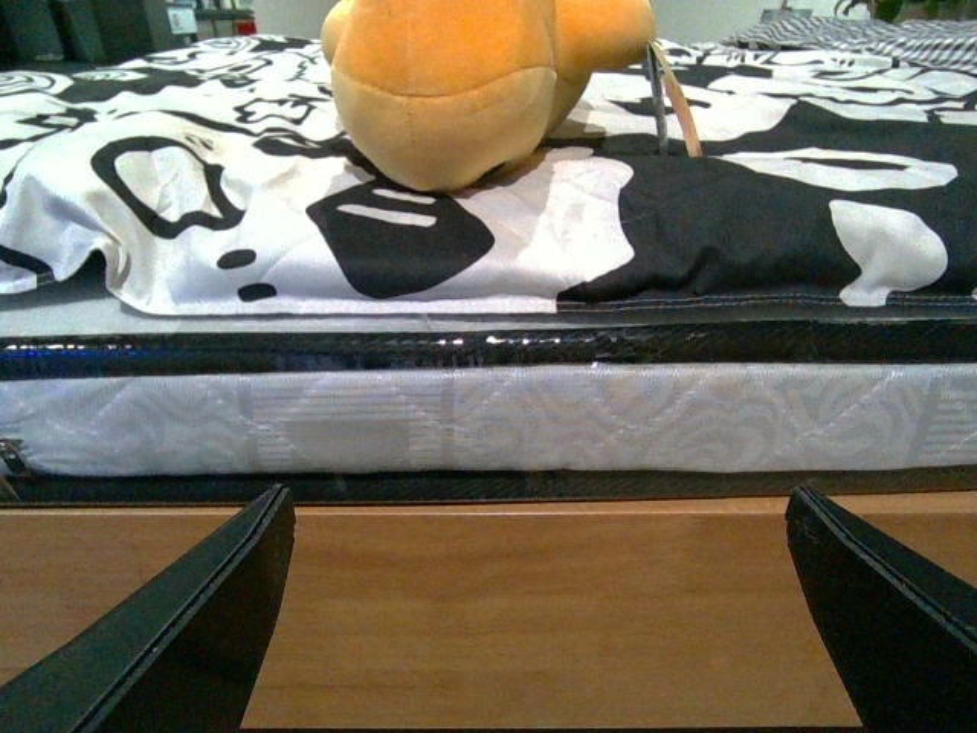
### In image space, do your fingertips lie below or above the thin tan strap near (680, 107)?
The fingertips appear below the thin tan strap near (680, 107) in the photo.

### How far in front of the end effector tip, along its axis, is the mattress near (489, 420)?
13.6 centimetres from the fingertips.

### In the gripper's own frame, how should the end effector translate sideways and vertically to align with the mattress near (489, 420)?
Go 0.8 centimetres left and 7.6 centimetres down.

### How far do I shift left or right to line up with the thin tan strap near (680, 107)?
Approximately 9.7 centimetres right.

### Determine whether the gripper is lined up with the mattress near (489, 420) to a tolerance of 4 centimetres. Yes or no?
No

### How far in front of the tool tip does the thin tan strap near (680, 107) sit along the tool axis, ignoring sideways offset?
Approximately 28.6 centimetres.

